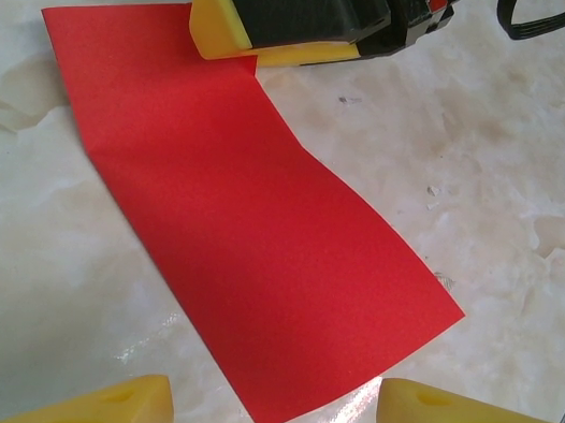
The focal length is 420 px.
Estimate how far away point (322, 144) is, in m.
0.225
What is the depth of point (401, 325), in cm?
20.8
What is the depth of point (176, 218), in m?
0.180
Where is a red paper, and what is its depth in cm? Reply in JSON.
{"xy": [306, 297], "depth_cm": 19.2}
